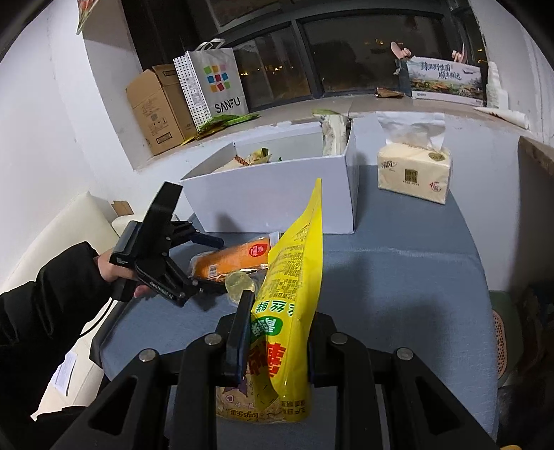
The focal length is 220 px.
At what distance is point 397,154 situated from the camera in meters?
0.318

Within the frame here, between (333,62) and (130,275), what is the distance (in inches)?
41.79

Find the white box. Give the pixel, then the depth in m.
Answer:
(277, 194), 0.307 m

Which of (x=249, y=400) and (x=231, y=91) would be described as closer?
(x=249, y=400)

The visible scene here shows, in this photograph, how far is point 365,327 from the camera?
0.190 metres

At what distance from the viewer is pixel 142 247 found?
221 millimetres

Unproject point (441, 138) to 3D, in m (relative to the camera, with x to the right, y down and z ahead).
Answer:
(0.269, -0.148, 0.263)

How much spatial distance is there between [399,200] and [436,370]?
0.285 metres

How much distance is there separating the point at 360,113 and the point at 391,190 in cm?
19.7

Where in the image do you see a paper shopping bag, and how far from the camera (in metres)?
(213, 84), 0.808 metres

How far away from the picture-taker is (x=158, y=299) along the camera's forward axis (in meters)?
0.301

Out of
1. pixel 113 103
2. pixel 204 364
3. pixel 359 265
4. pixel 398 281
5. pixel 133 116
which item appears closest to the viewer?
pixel 204 364

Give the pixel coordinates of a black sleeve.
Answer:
(39,308)

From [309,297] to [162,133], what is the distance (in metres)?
0.998

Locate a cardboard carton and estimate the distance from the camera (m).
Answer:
(156, 109), 0.739 m

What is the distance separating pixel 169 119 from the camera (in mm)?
765

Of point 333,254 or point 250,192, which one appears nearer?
point 333,254

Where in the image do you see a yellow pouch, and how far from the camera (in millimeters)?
[291, 301], 88 millimeters

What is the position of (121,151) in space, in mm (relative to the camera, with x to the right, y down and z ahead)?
(-707, -355, 777)

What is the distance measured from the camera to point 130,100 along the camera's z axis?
2.368 ft

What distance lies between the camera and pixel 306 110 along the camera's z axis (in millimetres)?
608

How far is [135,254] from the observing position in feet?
0.716
